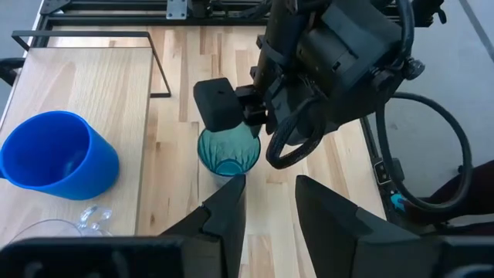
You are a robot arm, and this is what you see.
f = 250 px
Relative to my fingers, the bright blue mug seen at (59, 159) is on my left.
Ignoring sideways offset, the bright blue mug seen at (59, 159) is ahead of the fingertips along the tool axis by 18.4 cm.
